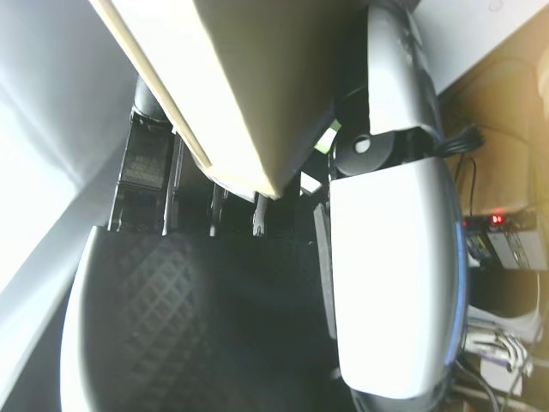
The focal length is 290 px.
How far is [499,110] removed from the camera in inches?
31.23

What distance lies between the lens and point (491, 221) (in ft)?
2.242

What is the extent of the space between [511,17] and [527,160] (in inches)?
19.03

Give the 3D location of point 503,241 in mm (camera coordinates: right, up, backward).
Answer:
(539, -38, -684)

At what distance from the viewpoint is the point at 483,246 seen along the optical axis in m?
0.740

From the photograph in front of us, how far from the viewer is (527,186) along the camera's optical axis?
0.646 m

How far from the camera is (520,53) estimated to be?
2.522 ft

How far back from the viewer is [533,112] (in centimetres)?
72.3

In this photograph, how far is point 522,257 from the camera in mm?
710

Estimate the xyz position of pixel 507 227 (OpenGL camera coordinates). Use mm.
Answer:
(527, -4, -658)

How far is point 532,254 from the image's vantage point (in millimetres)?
682

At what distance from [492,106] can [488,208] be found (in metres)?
0.346

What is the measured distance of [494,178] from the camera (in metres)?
0.717

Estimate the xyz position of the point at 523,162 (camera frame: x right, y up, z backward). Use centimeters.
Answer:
(58.7, 15.5, -67.9)
